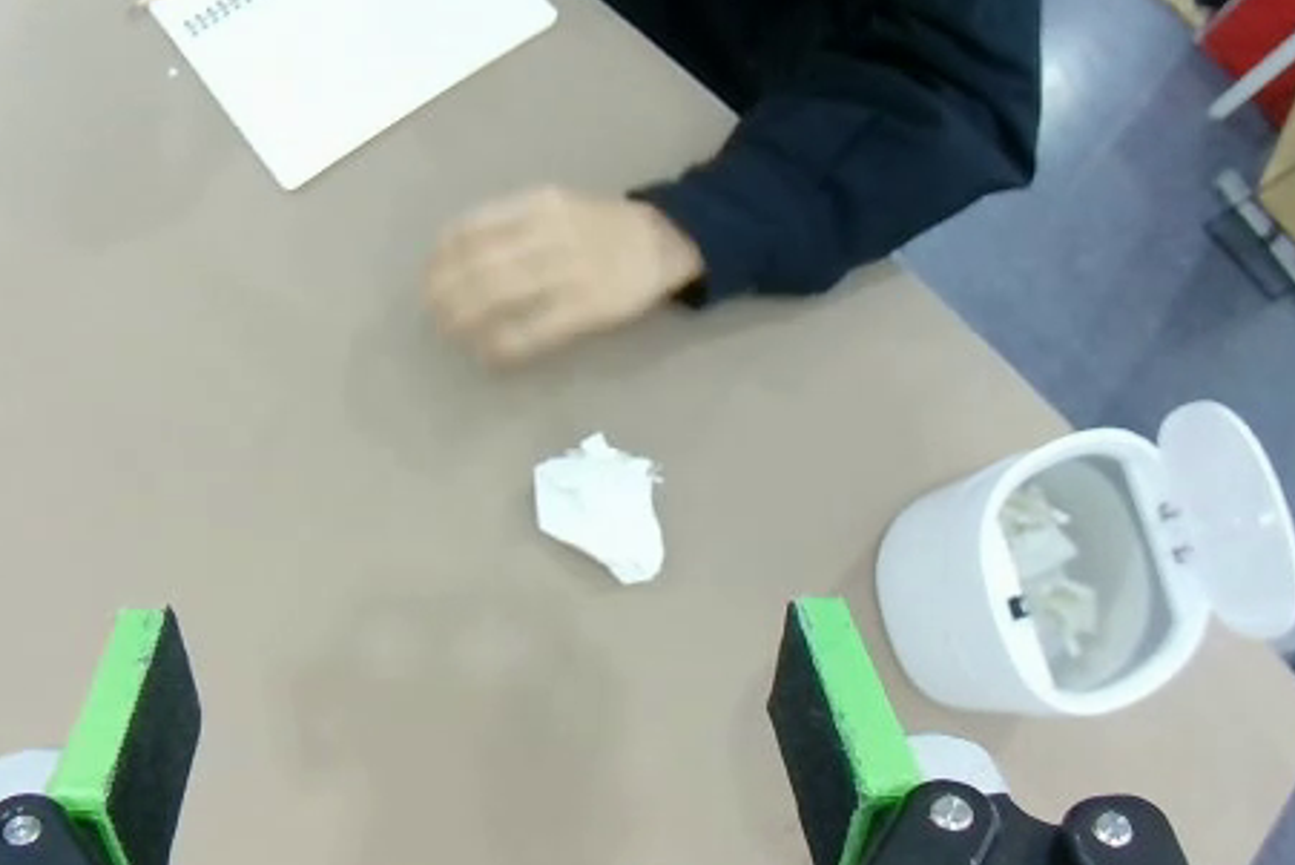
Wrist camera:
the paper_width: 6.8 cm
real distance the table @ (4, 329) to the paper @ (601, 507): 37.3 cm
